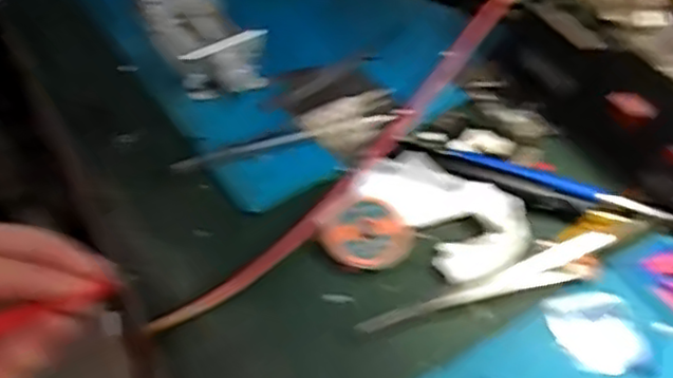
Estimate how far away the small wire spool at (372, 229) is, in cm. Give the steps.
Opposite edges: (344, 201), (403, 260)
Actual size across the view ≈ 4.8 cm
Apparent size = √((403 - 344)² + (260 - 201)²) = 83 px
Focal length ≈ 740 px
Depth = focal length × actual size / apparent size = 740 × 4.8 / 83 = 42.8 cm
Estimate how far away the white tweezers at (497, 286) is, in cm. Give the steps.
Opposite edges: (361, 332), (616, 236)
Actual size across the view ≈ 14.7 cm
Apparent size = √((616 - 361)² + (332 - 236)²) = 272 px
Depth = focal length × actual size / apparent size = 740 × 14.7 / 272 = 40.0 cm
